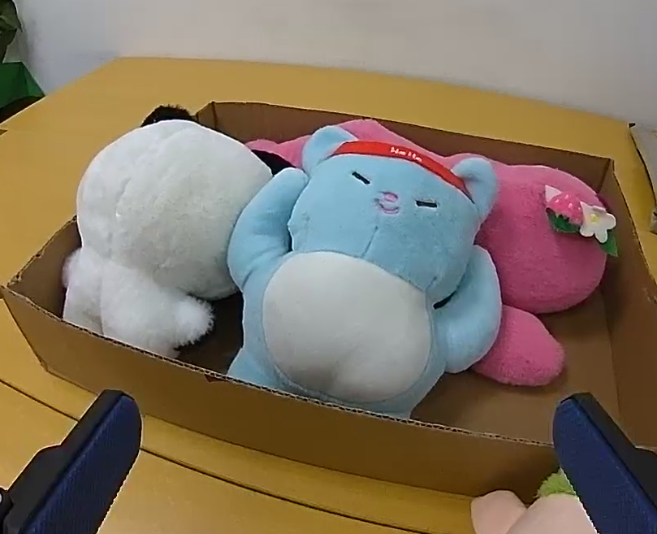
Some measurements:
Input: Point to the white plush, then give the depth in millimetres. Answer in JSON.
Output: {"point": [159, 217], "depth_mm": 315}
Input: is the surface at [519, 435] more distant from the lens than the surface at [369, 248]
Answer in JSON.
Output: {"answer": true}
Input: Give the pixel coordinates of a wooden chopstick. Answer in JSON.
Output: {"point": null}
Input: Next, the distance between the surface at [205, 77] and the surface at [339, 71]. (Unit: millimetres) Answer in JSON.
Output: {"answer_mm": 243}
